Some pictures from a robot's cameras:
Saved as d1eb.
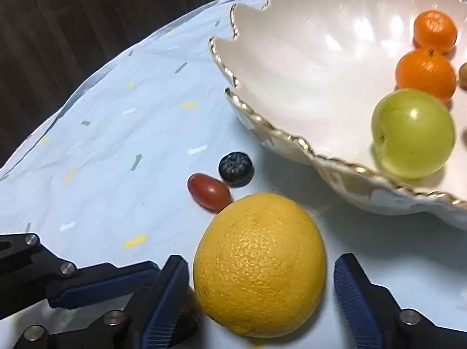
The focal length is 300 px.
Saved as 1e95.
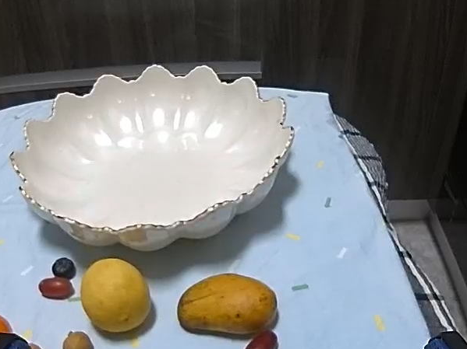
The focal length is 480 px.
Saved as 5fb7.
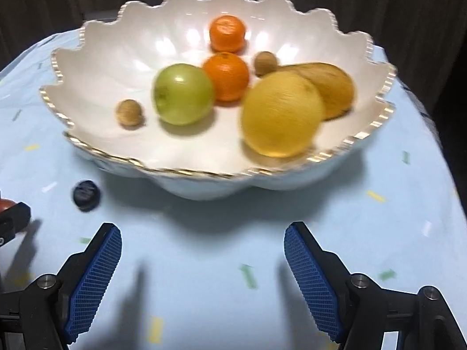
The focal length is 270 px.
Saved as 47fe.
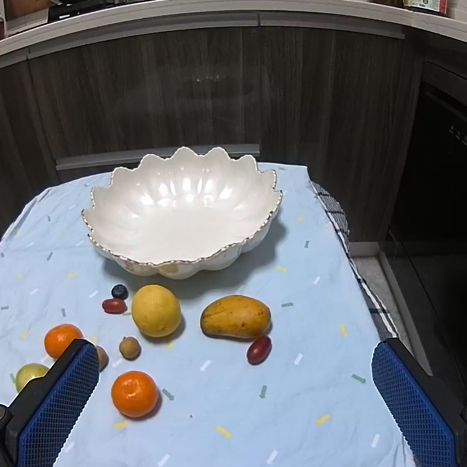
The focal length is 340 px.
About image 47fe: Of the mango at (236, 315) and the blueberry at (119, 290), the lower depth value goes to the mango.
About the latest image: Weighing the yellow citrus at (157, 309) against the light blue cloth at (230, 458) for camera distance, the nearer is the light blue cloth.
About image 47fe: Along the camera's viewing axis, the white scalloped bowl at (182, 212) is 21 in out.
